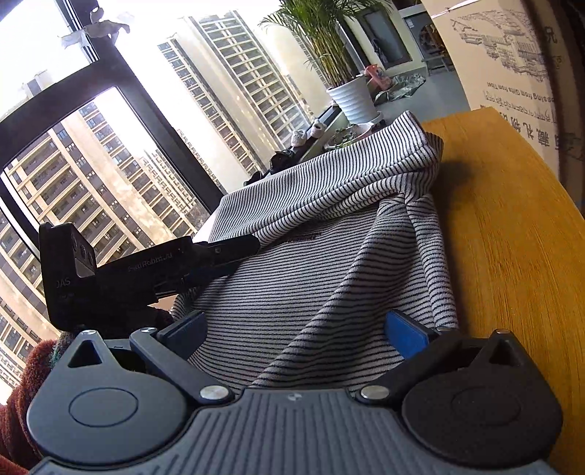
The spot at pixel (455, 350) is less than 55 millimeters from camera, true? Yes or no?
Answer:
no
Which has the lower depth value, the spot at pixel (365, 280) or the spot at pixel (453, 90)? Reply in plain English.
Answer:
In the depth comparison of the spot at pixel (365, 280) and the spot at pixel (453, 90), the closer one is the spot at pixel (365, 280).
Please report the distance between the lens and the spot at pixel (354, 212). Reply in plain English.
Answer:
The range from the camera to the spot at pixel (354, 212) is 243 millimeters.
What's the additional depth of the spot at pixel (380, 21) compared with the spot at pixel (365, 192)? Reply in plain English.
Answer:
Seen from the camera, the spot at pixel (380, 21) lies further off than the spot at pixel (365, 192) by about 2305 millimeters.
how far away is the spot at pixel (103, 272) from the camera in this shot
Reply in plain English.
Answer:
The spot at pixel (103, 272) sits 156 millimeters from the camera.
